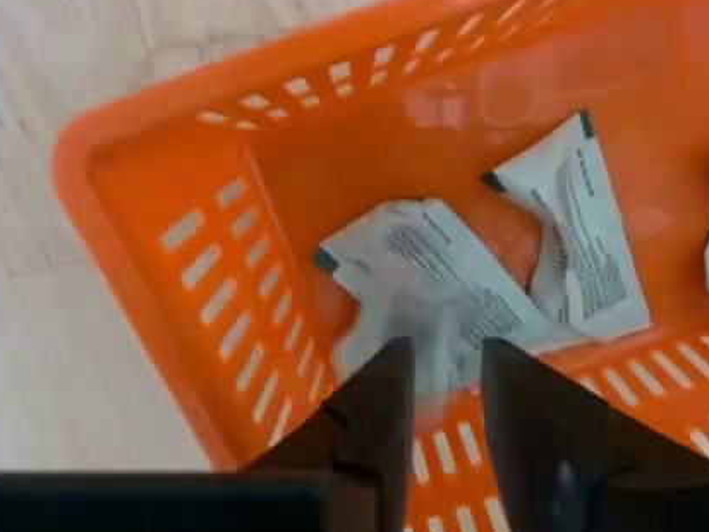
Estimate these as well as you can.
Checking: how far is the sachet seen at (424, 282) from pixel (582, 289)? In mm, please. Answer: 41 millimetres.
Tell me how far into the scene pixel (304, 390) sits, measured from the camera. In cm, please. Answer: 13.0 centimetres.
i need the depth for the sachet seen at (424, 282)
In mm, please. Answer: 137 millimetres.
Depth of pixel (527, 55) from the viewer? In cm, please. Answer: 12.8 centimetres.
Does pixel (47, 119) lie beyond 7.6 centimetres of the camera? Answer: Yes.
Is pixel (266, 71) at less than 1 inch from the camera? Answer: No.
